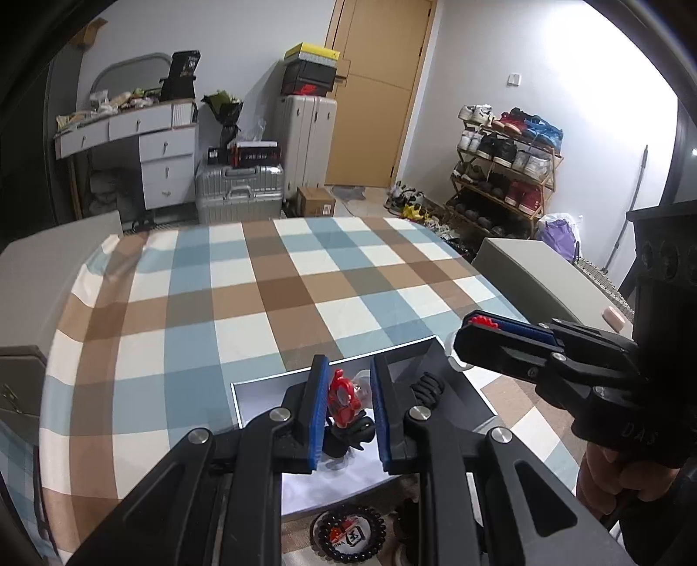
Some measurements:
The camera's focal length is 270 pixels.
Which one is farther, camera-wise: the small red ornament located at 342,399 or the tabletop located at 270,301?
the tabletop
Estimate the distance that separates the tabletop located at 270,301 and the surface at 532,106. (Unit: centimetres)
approximately 192.4 centimetres
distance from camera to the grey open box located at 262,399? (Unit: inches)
approximately 7.4 inches
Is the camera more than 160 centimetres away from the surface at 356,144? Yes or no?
yes
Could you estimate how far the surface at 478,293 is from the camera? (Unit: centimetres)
approximately 43.6 centimetres
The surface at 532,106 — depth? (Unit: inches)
approximately 42.4 inches
